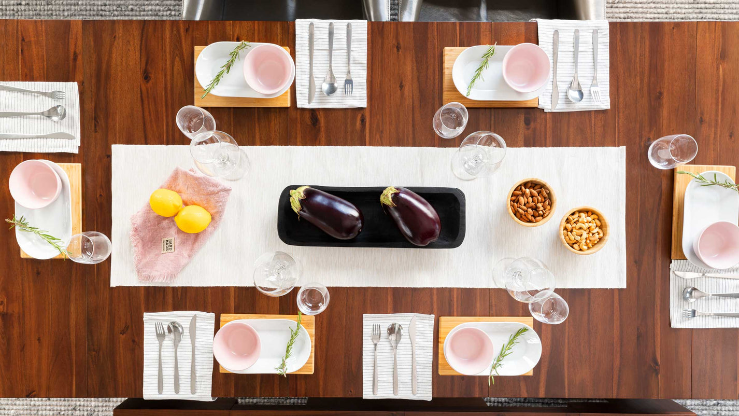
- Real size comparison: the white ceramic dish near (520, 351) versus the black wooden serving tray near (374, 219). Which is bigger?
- The black wooden serving tray.
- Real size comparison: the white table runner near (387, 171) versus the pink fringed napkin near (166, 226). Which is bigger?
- The white table runner.
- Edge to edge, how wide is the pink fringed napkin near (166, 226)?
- 0.19 m.
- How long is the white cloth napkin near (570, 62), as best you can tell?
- 0.25 m.
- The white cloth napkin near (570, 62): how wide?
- 0.16 m.
